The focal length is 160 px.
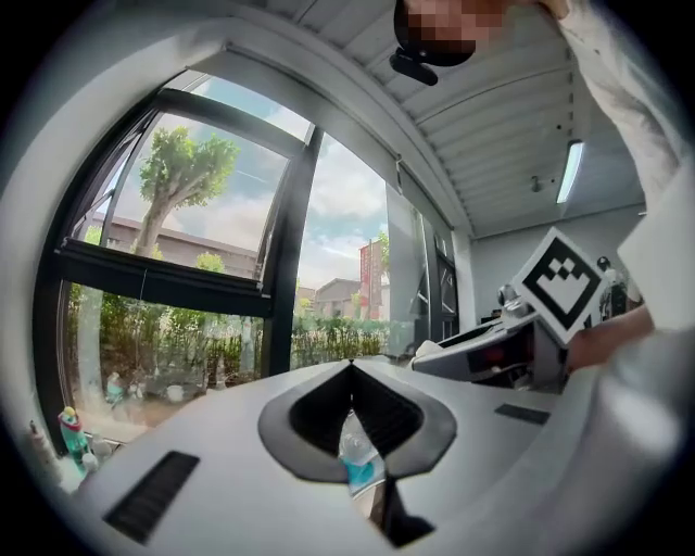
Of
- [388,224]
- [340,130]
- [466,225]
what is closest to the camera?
[340,130]

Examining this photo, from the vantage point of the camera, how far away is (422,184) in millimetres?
1698

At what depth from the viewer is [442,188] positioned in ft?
5.87

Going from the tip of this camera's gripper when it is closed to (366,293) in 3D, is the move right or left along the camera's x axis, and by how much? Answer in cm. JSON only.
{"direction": "right", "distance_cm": 12.4}

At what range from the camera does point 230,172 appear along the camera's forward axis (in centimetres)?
57.1

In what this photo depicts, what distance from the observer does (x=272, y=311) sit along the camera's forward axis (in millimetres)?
547

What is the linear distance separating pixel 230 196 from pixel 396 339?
1.45 metres

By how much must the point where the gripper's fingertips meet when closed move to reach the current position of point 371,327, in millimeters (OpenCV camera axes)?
(166, 280, 969)

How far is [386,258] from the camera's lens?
4.072 ft

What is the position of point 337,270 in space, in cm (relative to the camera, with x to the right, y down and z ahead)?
(-5.1, -4.2, 89.4)

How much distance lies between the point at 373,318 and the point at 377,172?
1094mm

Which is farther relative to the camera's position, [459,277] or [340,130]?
[459,277]

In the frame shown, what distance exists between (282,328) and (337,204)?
72.8 cm

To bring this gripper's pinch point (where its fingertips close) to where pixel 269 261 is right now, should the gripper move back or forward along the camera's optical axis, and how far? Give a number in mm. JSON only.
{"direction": "forward", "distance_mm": 464}

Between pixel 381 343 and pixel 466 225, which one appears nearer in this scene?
pixel 381 343

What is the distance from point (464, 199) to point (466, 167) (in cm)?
66.2

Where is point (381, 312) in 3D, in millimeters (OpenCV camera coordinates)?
(257, 246, 1164)

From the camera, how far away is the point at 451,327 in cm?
220.1

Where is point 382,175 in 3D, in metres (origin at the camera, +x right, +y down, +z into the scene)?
(0.288, -0.819, 1.157)

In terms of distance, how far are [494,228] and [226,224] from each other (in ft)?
13.15

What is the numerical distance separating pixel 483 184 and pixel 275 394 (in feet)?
9.77

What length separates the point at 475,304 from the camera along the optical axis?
2086mm

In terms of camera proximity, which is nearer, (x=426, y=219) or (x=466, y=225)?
(x=426, y=219)

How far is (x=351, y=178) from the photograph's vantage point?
1.00 metres

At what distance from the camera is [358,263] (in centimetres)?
102.1

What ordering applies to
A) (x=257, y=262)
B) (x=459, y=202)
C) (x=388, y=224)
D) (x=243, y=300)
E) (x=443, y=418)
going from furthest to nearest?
(x=459, y=202) > (x=388, y=224) > (x=257, y=262) > (x=243, y=300) > (x=443, y=418)

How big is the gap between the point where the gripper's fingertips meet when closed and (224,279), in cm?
54.1
